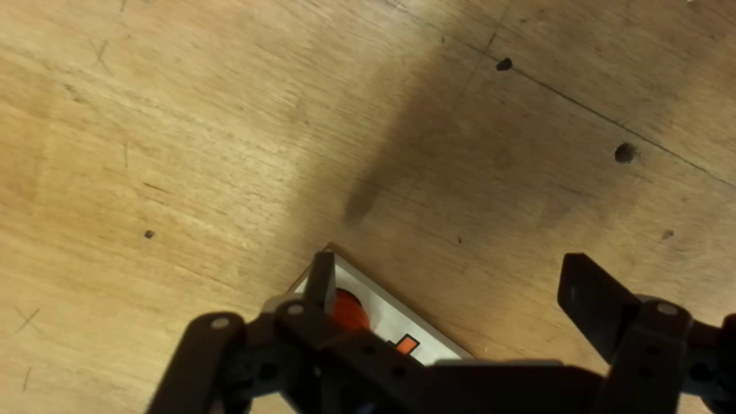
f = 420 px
The depth at the spot at pixel x=94, y=395 is 232mm.
The depth at the spot at pixel x=361, y=302 is 212mm.
The depth at the spot at pixel x=633, y=379 is 82mm.
